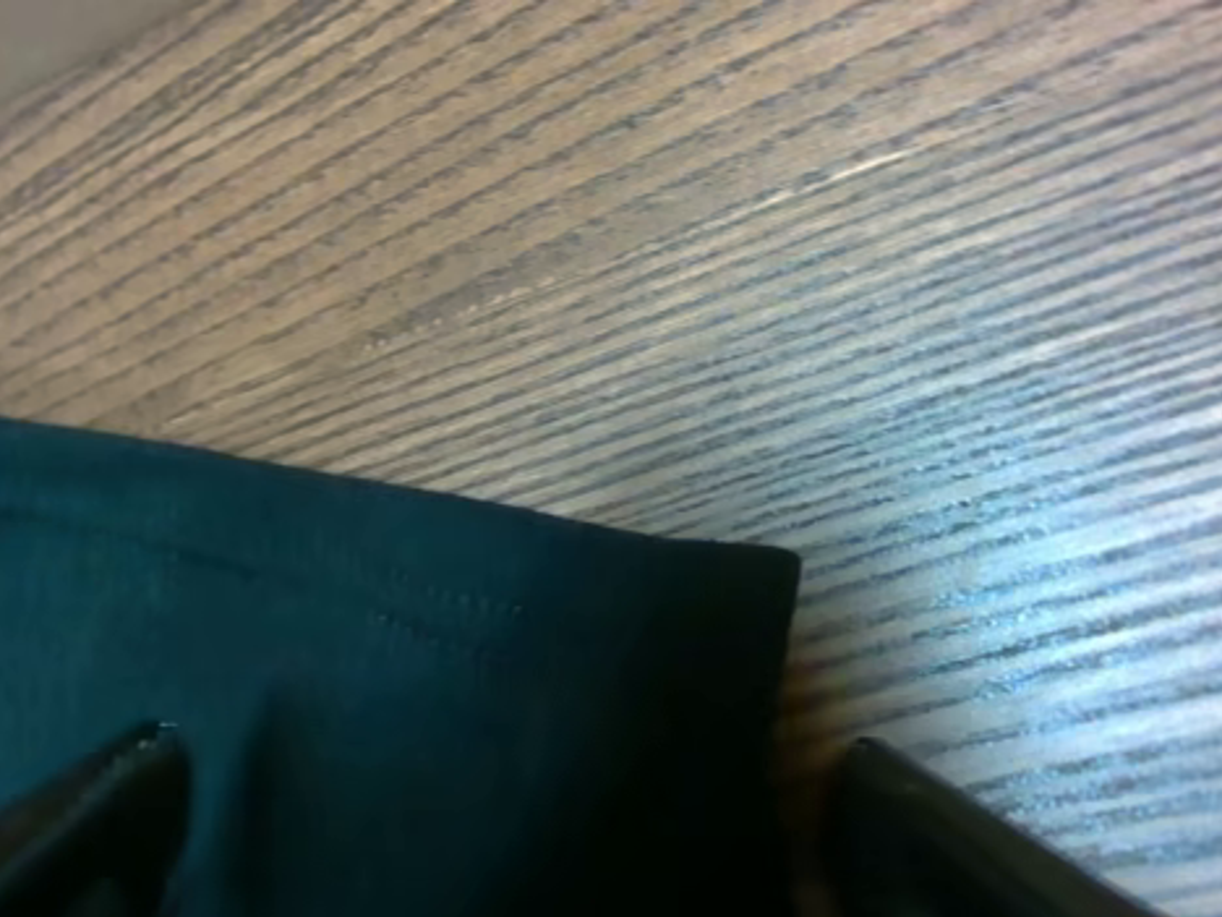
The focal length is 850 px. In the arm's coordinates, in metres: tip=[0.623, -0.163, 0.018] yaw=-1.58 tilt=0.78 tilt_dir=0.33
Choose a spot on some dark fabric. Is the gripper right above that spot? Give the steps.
Dark fabric: at (463, 677)
Where the gripper would land: (539, 766)
Gap right in the image ≈ -0.010 m
Gap up in the image ≈ 0.011 m
Image right, in the arm's axes = (cos(yaw), sin(yaw)) = (cos(-1.58), sin(-1.58)) = (-0.009, -1.000)
Image up, in the arm's axes = (-sin(yaw), cos(yaw)) = (1.000, -0.009)
Move = gap right × image right + gap up × image up = -0.010 × (-0.009, -1.000) + 0.011 × (1.000, -0.009) = (0.011, 0.010) m
Target = tip + move = (0.623, -0.163) + (0.011, 0.010) = (0.634, -0.153) m
Distance to move = √(0.011² + 0.010²) = 0.015 m
Lined up (within 0.02 m)? 0.015 < 0.02, so yes
